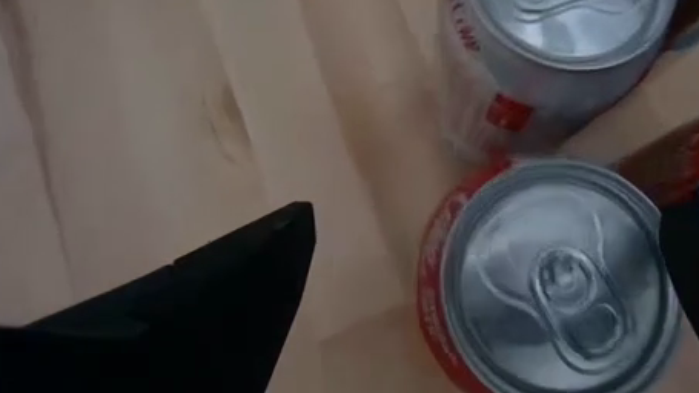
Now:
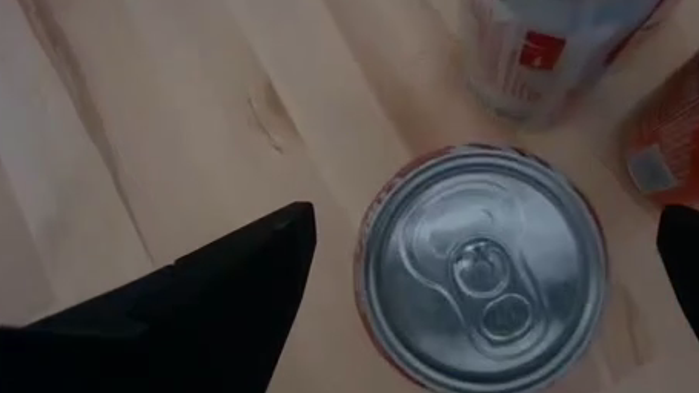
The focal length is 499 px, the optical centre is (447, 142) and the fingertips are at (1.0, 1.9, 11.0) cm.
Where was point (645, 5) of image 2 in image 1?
[619, 88]
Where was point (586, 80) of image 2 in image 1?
[549, 146]
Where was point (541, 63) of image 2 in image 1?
[507, 124]
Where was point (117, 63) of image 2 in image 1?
[69, 39]
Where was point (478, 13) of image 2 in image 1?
[450, 63]
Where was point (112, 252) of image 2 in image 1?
[24, 250]
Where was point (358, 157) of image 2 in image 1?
[310, 179]
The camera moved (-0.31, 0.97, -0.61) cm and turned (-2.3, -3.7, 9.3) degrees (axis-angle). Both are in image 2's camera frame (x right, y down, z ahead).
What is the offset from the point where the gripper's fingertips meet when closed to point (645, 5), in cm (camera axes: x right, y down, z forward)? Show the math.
Same point in image 1: (619, 88)
Lens distortion: small
With the camera's turn undone = (619, 88) rotated by (2.3, 3.7, -9.3) degrees = (644, 35)
Disparity in y = 35 − 5 = 30 px
Pixels from centre = 35 − 142 = -107 px
Depth = (focal length × move down − pixels from centre × move ahead) ÷ disparity = (499 × 0.97 − (-107) × (-0.61)) ÷ 30 = (484.03 − 65.27) ÷ 30 = 418.76 ÷ 30 = 14.0 cm
Right of the camera = (x − centre x) × depth ÷ focal length = (645 − 447) × 14.0 ÷ 499 = 5.6 cm
Down from the camera = (y − centre y) × depth ÷ focal length = (5 − 142) × 14.0 ÷ 499 = -3.8 cm
From the fingertips = (right, down, depth) − fingertips = (5.6, -3.8, 14.0) − (1.0, 1.9, 11.0) = (4.6, -5.7, 3.0) cm
Between the fingers? no
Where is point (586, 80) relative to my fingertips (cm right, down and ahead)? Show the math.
Same point in image 1: (549, 146)
Lens distortion: small
With the camera's turn undone = (549, 146) rotated by (2.3, 3.7, -9.3) degrees = (581, 106)
Disparity in y = 106 − 80 = 26 px
Pixels from centre = 106 − 142 = -36 px
Depth = (focal length × move down − pixels from centre × move ahead) ÷ disparity = (499 × 0.97 − (-36) × (-0.61)) ÷ 26 = (484.03 − 21.96) ÷ 26 = 462.07 ÷ 26 = 17.8 cm
Right of the camera = (x − centre x) × depth ÷ focal length = (586 − 447) × 17.8 ÷ 499 = 5.0 cm
Down from the camera = (y − centre y) × depth ÷ focal length = (80 − 142) × 17.8 ÷ 499 = -2.2 cm
From the fingertips = (right, down, depth) − fingertips = (5.0, -2.2, 17.8) − (1.0, 1.9, 11.0) = (4.0, -4.1, 6.8) cm
Between the fingers? no
